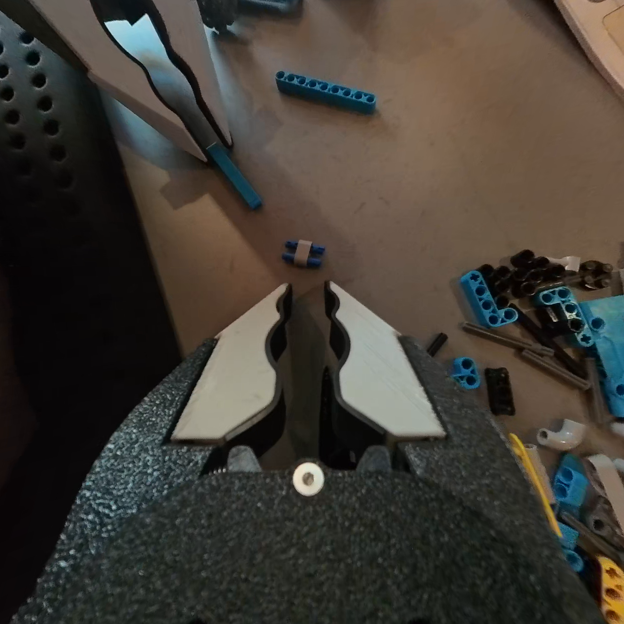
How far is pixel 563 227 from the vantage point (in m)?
0.15

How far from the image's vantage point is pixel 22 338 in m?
0.15

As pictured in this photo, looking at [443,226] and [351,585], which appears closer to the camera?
[351,585]

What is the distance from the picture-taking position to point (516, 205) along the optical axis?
153 millimetres

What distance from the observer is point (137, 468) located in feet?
0.19

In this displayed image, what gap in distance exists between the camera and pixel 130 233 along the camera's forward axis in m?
0.17

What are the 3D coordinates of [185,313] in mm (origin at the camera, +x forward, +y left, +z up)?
(163, 79, -1)

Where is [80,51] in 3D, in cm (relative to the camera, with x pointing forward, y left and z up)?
(12.6, 11.2, 12.6)

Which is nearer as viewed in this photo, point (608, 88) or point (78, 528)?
point (78, 528)

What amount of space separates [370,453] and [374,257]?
12.0 cm

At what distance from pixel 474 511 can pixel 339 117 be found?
0.691 ft

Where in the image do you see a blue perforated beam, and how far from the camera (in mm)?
(326, 92), 172 mm

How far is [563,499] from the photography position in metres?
0.12

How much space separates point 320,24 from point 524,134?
16.2 centimetres

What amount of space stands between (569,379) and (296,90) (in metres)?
0.24

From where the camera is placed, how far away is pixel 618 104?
156 millimetres

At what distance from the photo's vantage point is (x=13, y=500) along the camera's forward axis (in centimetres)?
13.2

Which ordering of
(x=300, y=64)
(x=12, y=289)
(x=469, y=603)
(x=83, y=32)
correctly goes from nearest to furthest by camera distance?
(x=469, y=603) < (x=83, y=32) < (x=12, y=289) < (x=300, y=64)
